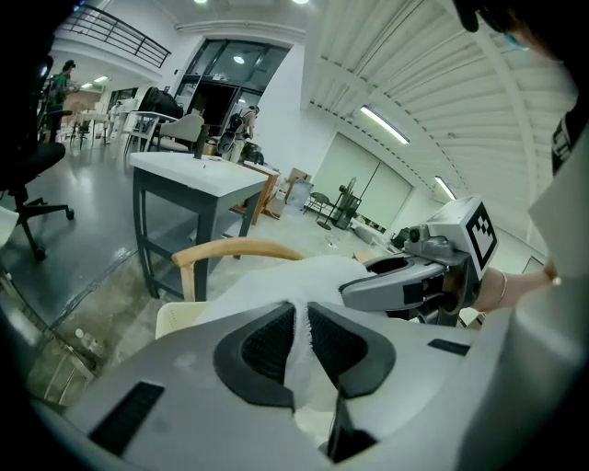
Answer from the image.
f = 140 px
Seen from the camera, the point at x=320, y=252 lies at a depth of 7 feet.
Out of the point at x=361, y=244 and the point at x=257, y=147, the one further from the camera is the point at x=361, y=244.
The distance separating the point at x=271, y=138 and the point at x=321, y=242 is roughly 11 feet.
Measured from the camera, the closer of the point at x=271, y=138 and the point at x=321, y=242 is the point at x=321, y=242.
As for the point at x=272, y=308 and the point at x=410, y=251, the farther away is the point at x=410, y=251.
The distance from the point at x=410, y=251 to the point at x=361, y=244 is 12 feet.
